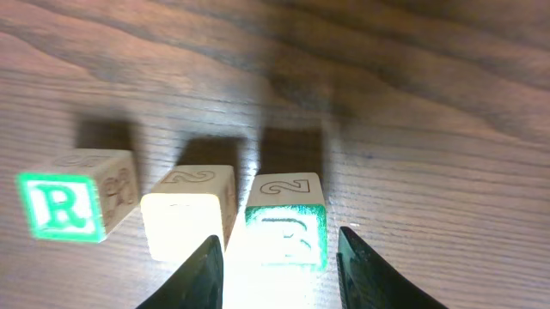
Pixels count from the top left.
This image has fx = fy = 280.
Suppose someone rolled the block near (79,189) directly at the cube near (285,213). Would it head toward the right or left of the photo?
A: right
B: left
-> A
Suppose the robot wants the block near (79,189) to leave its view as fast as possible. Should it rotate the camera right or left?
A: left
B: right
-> B
